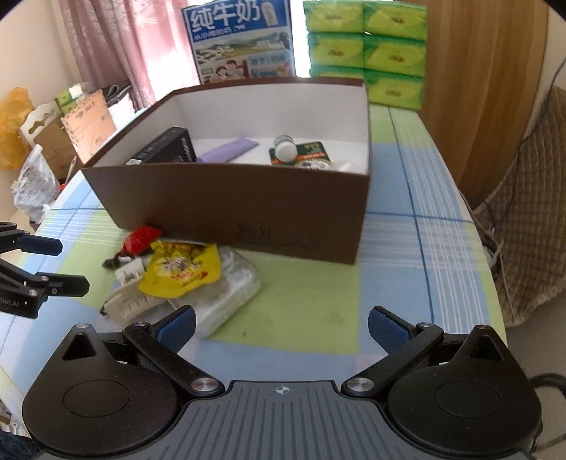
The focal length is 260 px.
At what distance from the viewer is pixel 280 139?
1.255ft

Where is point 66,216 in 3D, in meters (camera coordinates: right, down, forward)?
(-0.437, -0.058, 0.403)

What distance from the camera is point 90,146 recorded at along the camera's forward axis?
102.0 centimetres

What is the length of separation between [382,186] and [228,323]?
264mm

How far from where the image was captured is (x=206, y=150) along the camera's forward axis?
448 millimetres

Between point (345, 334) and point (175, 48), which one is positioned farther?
point (175, 48)

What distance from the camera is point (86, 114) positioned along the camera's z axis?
943 mm

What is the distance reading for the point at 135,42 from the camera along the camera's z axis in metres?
1.06

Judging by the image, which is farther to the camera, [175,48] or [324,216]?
[175,48]

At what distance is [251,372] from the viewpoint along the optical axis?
0.21m

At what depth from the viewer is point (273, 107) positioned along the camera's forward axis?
0.40m

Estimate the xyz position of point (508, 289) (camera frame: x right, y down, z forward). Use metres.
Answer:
(0.621, 0.123, 0.522)

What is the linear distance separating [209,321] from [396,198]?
271 millimetres

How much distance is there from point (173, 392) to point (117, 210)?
333 millimetres

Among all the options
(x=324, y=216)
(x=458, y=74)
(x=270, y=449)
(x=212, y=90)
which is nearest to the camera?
(x=270, y=449)

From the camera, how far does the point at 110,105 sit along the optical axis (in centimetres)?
113.6

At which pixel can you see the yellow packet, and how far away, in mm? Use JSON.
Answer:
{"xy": [180, 271], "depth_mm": 244}

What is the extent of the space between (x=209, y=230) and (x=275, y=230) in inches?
3.12
